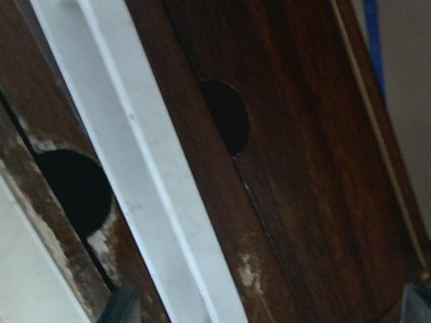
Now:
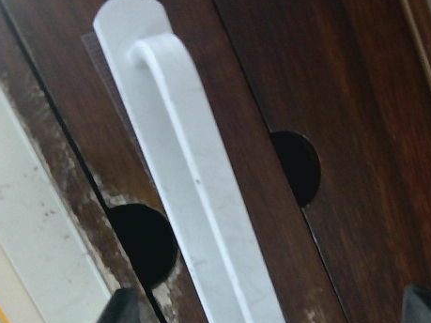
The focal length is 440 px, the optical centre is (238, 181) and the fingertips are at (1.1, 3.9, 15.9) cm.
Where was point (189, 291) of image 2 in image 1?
[125, 237]
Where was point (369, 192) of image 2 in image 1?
[294, 141]
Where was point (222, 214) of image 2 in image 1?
[157, 149]
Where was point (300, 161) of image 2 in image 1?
[229, 110]
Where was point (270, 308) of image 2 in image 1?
[209, 241]
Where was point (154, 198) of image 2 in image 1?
[85, 143]
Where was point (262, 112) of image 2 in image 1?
[190, 60]
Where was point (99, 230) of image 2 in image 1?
[27, 175]
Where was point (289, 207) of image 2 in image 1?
[221, 155]
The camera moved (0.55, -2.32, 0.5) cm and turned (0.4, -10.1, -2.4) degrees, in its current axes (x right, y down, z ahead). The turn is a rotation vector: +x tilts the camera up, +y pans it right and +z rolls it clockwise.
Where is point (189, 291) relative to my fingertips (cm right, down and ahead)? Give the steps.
In image 1: (125, 237)
Lens distortion: small
Without the rotation = (125, 237) rotated by (-0.4, 10.1, 2.4) degrees = (203, 235)
Parallax in y = 235 − 291 = -56 px
Pixels from centre = 235 − 181 = 54 px
Depth = (focal length × move down − pixels from centre × move ahead) ÷ parallax = (440 × (-2.32) − 54 × 0.5) ÷ (-56) = (-1020.8 − 27) ÷ (-56) = -1047.8 ÷ (-56) = 18.7 cm
Right of the camera = (x − centre x) × depth ÷ focal length = (189 − 238) × 18.7 ÷ 440 = -2.1 cm
Down from the camera = (y − centre y) × depth ÷ focal length = (291 − 181) × 18.7 ÷ 440 = 4.7 cm
From the fingertips = (right, down, depth) − fingertips = (-2.1, 4.7, 18.7) − (1.1, 3.9, 15.9) = (-3.2, 0.8, 2.8) cm
Between the fingers? no
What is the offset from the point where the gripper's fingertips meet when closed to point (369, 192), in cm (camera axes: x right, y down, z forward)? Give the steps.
In image 1: (294, 141)
Lens distortion: small
Without the rotation = (294, 141) rotated by (-0.4, 10.1, 2.4) degrees = (377, 147)
Parallax in y = 147 − 192 = -45 px
Pixels from centre = 147 − 181 = -34 px
Depth = (focal length × move down − pixels from centre × move ahead) ÷ parallax = (440 × (-2.32) − (-34) × 0.5) ÷ (-45) = (-1020.8 − (-17)) ÷ (-45) = -1003.8 ÷ (-45) = 22.3 cm
Right of the camera = (x − centre x) × depth ÷ focal length = (369 − 238) × 22.3 ÷ 440 = 6.6 cm
Down from the camera = (y − centre y) × depth ÷ focal length = (192 − 181) × 22.3 ÷ 440 = 0.6 cm
From the fingertips = (right, down, depth) − fingertips = (6.6, 0.6, 22.3) − (1.1, 3.9, 15.9) = (5.5, -3.3, 6.4) cm
Between the fingers? no
